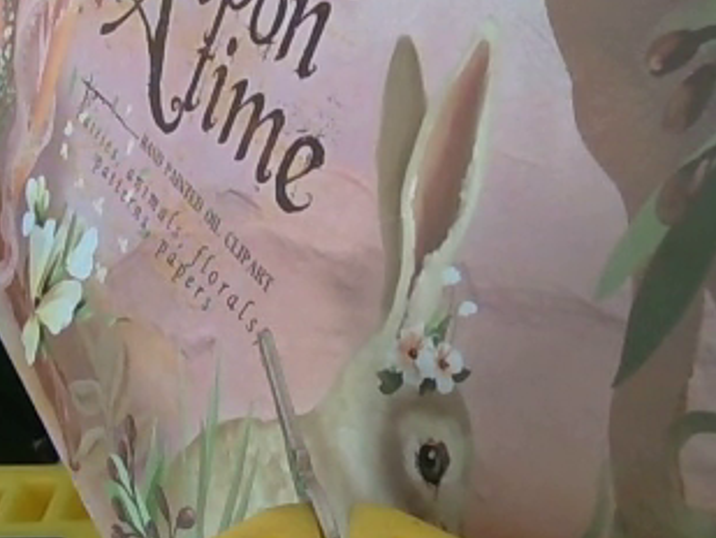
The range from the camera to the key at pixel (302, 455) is 0.110 metres.
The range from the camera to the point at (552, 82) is 0.086 metres.
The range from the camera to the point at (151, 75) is 0.147 metres.
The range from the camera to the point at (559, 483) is 0.084 metres.
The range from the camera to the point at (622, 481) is 0.080 metres.
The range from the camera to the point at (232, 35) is 0.129 metres.
